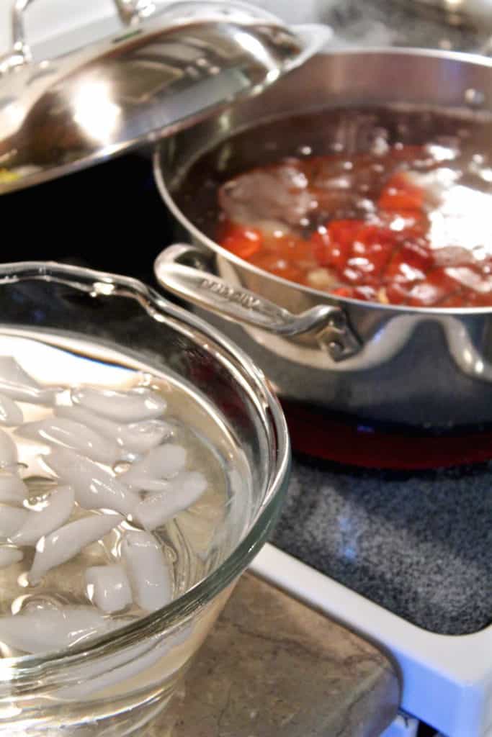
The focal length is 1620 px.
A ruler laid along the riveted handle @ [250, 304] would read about 0.110 m.
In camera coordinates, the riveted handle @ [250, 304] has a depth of 0.800 m.
